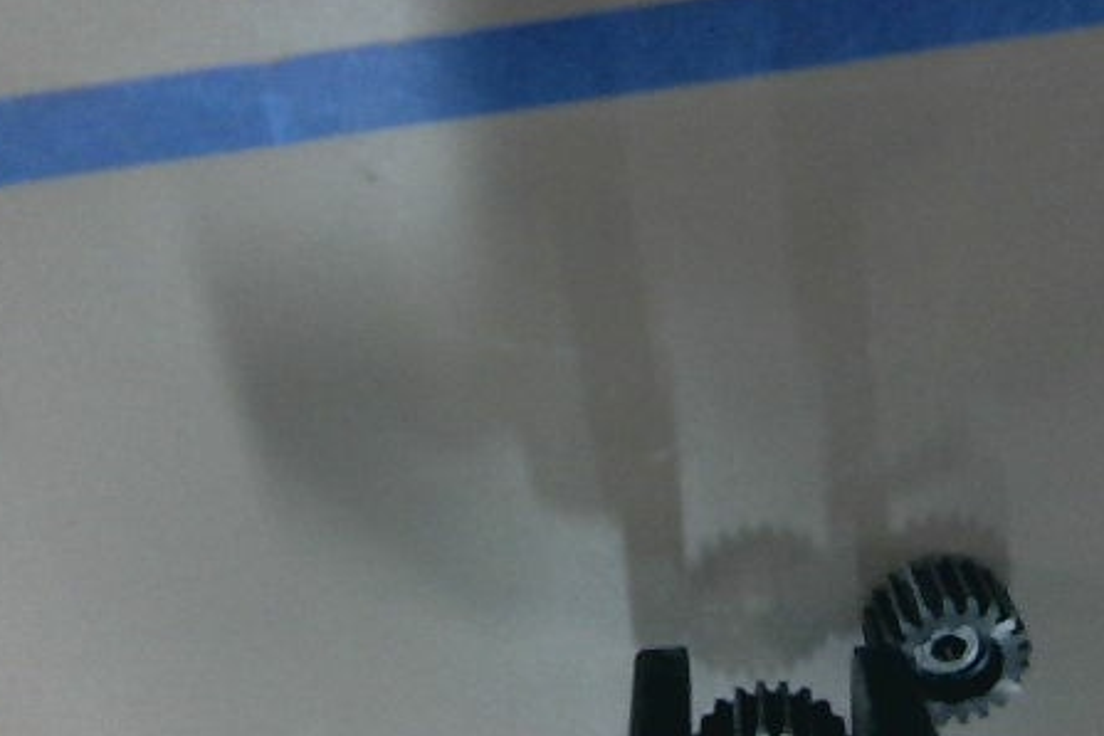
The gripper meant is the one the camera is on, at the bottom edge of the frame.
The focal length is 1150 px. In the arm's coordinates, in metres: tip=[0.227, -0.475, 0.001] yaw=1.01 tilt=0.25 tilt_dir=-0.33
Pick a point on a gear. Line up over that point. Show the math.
Gear: pixel (947, 611)
Spot straight below the gripper: (769, 719)
Error right in the picture ≈ 0.024 m
Error up in the picture ≈ 0.018 m
Picture right, in the arm's axes = (cos(yaw), sin(yaw)) = (cos(1.01), sin(1.01)) = (0.532, 0.847)
Picture up, in the arm's axes = (-sin(yaw), cos(yaw)) = (-0.847, 0.532)
Move = error right * picture right + error up * picture up = 0.024 * (0.532, 0.847) + 0.018 * (-0.847, 0.532) = (-0.002, 0.030) m
New position = tip + move = (0.227, -0.475) + (-0.002, 0.030) = (0.225, -0.445) m
Length of the move = sqrt((-0.002)^2 + 0.030^2) = 0.030 m
Lined up to begin with (within 0.02 m)? 0.030 >= 0.02, so no
